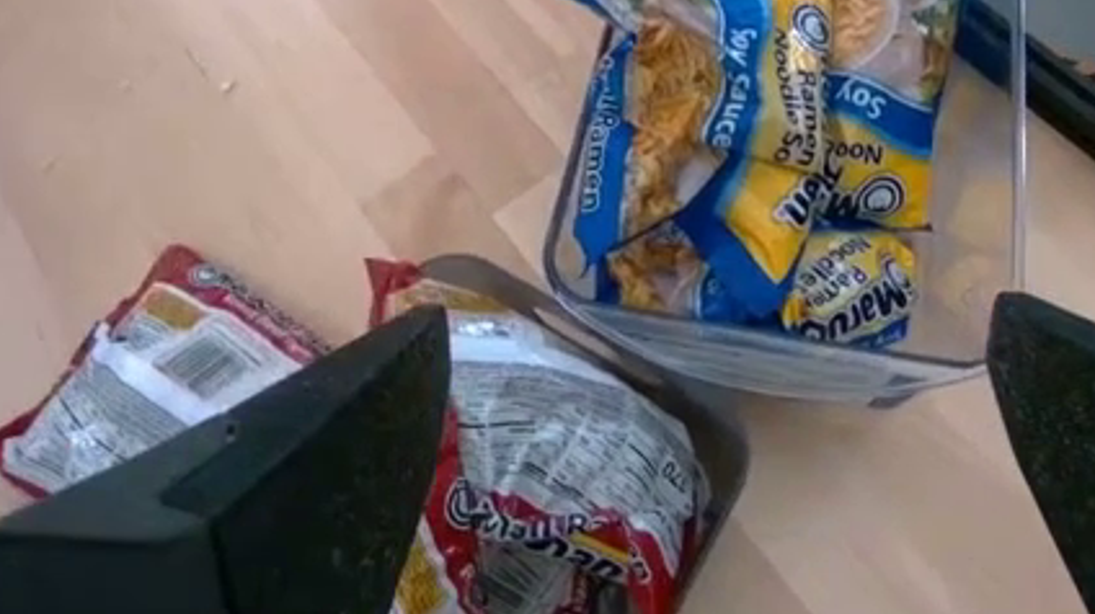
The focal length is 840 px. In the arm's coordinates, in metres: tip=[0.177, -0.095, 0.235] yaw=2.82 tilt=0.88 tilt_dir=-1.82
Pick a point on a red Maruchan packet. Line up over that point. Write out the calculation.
Red Maruchan packet: pixel (577, 491)
Spot straight below the gripper: (724, 571)
Gap right in the picture ≈ -0.043 m
Gap up in the picture ≈ 0.013 m
Picture right, in the arm's axes = (cos(yaw), sin(yaw)) = (cos(2.82), sin(2.82)) = (-0.949, 0.316)
Picture up, in the arm's axes = (-sin(yaw), cos(yaw)) = (-0.316, -0.949)
Move = gap right · picture right + gap up · picture up = -0.043 · (-0.949, 0.316) + 0.013 · (-0.316, -0.949) = (0.037, -0.026) m
Target = tip + move = (0.177, -0.095) + (0.037, -0.026) = (0.214, -0.121) m
Length of the move = √(0.037² + (-0.026)²) = 0.045 m
Already lined up (within 0.02 m)? 0.045 ≥ 0.02, so no
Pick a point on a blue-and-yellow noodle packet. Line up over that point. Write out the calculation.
Blue-and-yellow noodle packet: pixel (853, 297)
Spot straight below the gripper: (724, 571)
Gap right in the picture ≈ 0.052 m
Gap up in the picture ≈ 0.089 m
Picture right, in the arm's axes = (cos(yaw), sin(yaw)) = (cos(2.82), sin(2.82)) = (-0.949, 0.316)
Picture up, in the arm's axes = (-sin(yaw), cos(yaw)) = (-0.316, -0.949)
Move = gap right · picture right + gap up · picture up = 0.052 · (-0.949, 0.316) + 0.089 · (-0.316, -0.949) = (-0.077, -0.068) m
Target = tip + move = (0.177, -0.095) + (-0.077, -0.068) = (0.100, -0.163) m
Length of the move = √((-0.077)² + (-0.068)²) = 0.103 m
Already lined up (within 0.02 m)? 0.103 ≥ 0.02, so no
